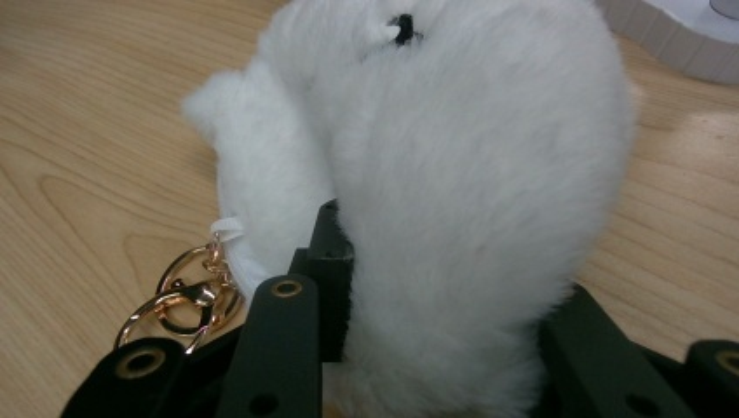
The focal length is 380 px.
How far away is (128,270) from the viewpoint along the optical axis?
12.6 centimetres

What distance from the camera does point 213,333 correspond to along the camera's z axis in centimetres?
10.2

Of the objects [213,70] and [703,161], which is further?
[213,70]

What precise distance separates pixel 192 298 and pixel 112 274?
0.110 feet

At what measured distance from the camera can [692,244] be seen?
0.108m

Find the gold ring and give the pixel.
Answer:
(178,302)

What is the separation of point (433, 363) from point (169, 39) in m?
0.214

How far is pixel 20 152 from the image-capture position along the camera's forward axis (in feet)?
0.543

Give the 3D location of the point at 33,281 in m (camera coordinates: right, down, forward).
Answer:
(-0.114, 0.024, 0.128)

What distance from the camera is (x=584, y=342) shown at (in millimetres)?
60

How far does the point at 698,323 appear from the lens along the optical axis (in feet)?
0.317

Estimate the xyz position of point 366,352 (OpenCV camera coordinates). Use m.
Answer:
(0.000, 0.029, 0.076)

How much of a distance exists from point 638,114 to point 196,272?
164mm

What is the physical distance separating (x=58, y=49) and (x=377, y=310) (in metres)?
0.246

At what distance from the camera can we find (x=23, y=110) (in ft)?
0.598

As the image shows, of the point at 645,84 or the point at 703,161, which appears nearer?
the point at 703,161

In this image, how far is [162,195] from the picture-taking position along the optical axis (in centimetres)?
14.2

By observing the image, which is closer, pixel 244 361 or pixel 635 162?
pixel 244 361
